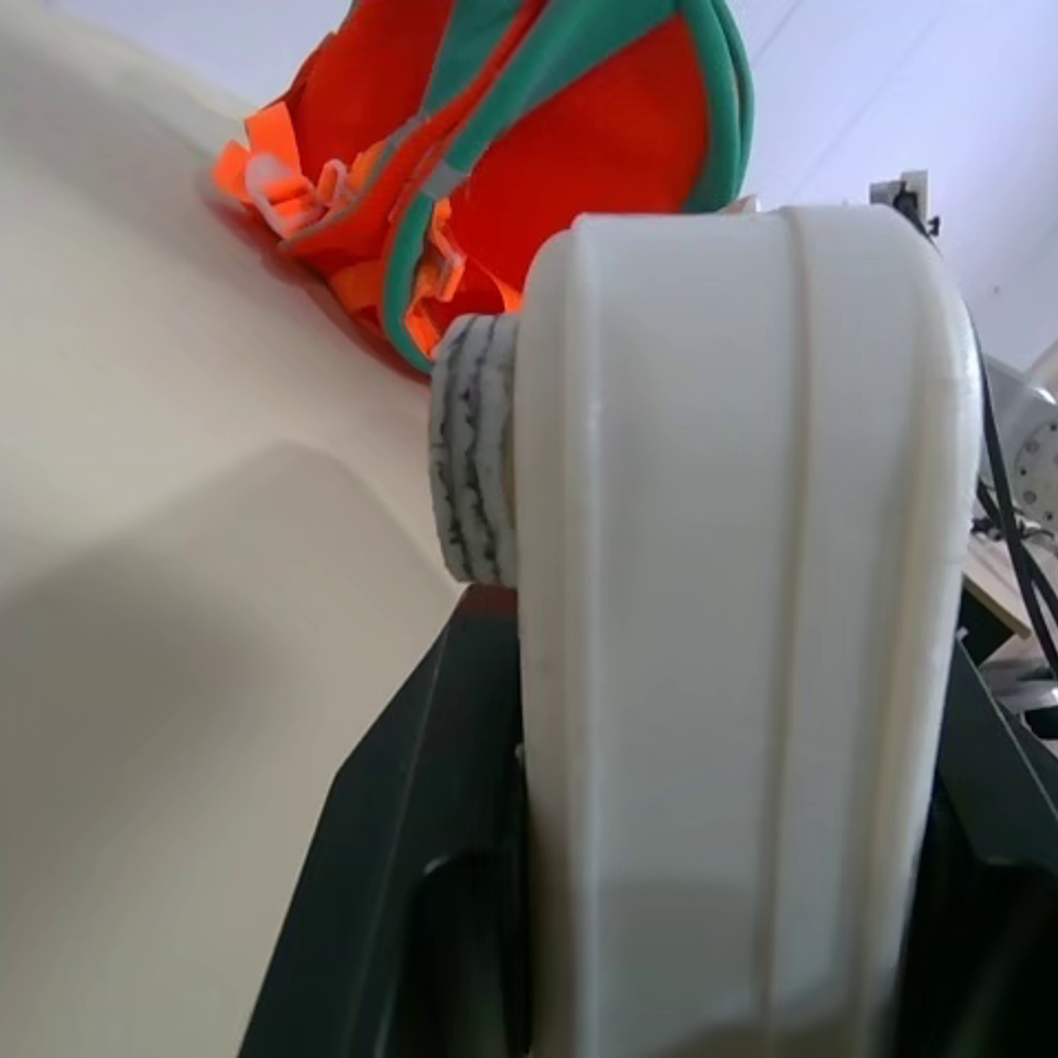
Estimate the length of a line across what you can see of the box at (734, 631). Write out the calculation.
Actual span ≈ 3.0 cm
Edges: (521, 631), (951, 631)
Span in pixels = 951 - 521 = 430 px
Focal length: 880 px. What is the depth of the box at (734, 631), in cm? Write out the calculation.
Depth = focal length * actual span / span in pixels = 880 * 3.0 / 430 = 6.1 cm
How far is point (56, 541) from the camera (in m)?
0.19
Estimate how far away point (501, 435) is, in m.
0.07
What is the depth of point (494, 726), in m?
0.07
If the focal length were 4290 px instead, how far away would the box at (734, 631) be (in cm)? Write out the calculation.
Depth = focal length * actual span / span in pixels = 4290 * 3.0 / 430 = 29.9 cm
